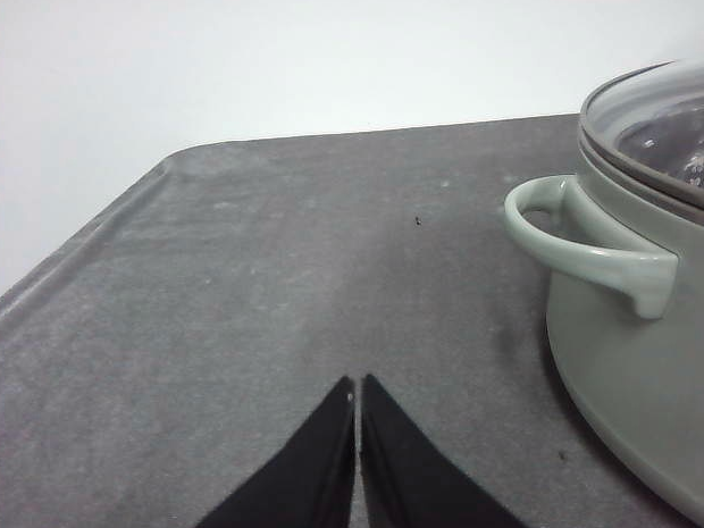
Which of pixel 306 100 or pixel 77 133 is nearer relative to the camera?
pixel 306 100

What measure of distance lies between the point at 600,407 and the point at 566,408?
5.7cm

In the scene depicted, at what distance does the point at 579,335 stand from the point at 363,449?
0.152 m

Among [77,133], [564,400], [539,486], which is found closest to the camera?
[539,486]

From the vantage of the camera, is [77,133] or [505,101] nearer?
[505,101]

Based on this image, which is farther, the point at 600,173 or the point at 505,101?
the point at 505,101

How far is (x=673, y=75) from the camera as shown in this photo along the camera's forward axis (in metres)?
0.277

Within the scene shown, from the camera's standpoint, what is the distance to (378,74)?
0.690m

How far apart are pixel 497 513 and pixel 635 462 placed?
0.170 meters

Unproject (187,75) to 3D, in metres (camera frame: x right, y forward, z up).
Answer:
(-0.224, 0.714, 0.257)

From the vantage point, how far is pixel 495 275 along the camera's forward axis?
39.0 centimetres

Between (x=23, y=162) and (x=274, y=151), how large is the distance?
396mm

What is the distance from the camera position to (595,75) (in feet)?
2.183

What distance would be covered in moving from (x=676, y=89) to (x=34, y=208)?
0.878 meters

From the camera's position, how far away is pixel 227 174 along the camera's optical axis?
2.193 feet

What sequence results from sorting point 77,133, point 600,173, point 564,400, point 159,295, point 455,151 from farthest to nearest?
point 77,133 → point 455,151 → point 159,295 → point 564,400 → point 600,173

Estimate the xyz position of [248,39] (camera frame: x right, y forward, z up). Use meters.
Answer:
(-0.136, 0.684, 0.295)

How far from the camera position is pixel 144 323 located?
38.9 cm

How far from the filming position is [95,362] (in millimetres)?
355

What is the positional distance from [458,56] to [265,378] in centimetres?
52.3

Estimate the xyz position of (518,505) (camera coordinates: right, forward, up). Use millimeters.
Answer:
(74, 230, -108)

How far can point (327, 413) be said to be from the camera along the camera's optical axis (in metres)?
0.105

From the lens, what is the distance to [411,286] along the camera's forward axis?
389 mm
